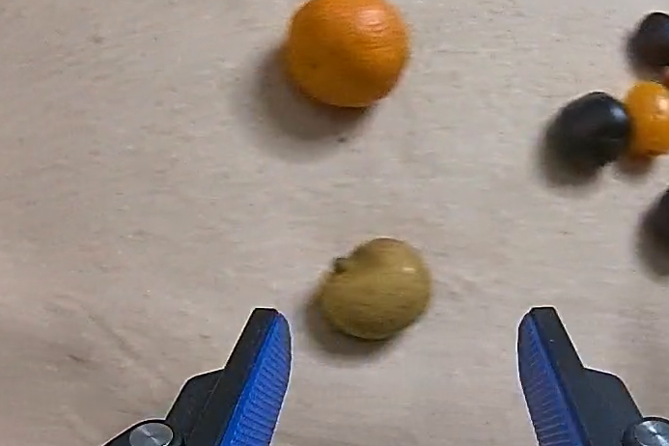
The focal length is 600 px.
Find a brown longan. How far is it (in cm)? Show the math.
Location: (374, 289)
Opposite edges: (332, 330), (418, 251)
Apparent span = sqrt((418 - 332)^2 + (330 - 251)^2) = 117 px
Physical span ≈ 3.0 cm
Depth = focal length * physical span / apparent span = 600 * 3.0 / 117 = 15.4 cm
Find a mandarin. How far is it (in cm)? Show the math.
Location: (348, 45)
Opposite edges: (303, 98), (386, 0)
Apparent span = sqrt((386 - 303)^2 + (98 - 0)^2) = 128 px
Physical span ≈ 3.7 cm
Depth = focal length * physical span / apparent span = 600 * 3.7 / 128 = 17.3 cm
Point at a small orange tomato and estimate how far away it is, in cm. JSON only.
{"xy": [654, 118], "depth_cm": 19.7}
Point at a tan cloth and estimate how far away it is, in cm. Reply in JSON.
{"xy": [34, 156], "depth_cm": 14.6}
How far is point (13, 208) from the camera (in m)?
0.14
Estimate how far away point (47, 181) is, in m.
0.14
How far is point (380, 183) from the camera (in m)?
0.18
